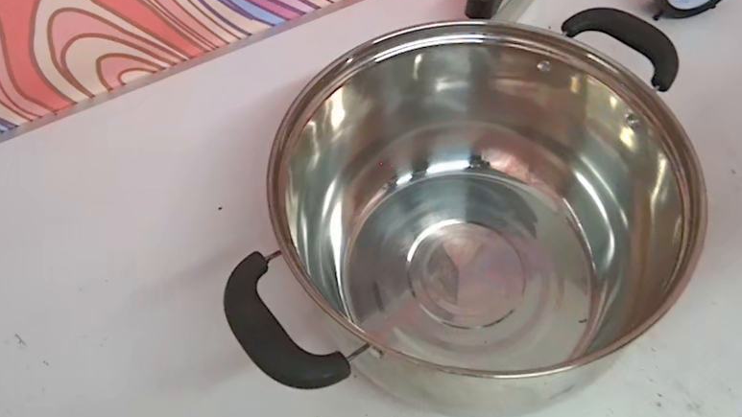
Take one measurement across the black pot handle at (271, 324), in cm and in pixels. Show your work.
Physical size ≈ 7.5 cm
Endpoints: (231, 272), (320, 386)
Apparent size = √((320 − 231)² + (386 − 272)²) = 145 px
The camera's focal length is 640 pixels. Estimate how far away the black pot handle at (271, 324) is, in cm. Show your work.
Depth = focal length × physical size ÷ apparent size = 640 × 7.5 ÷ 145 = 33.1 cm
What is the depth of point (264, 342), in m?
0.323
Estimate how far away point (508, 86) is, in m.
0.486
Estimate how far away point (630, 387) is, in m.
0.417
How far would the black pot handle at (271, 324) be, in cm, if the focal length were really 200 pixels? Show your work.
Depth = focal length × physical size ÷ apparent size = 200 × 7.5 ÷ 145 = 10.3 cm
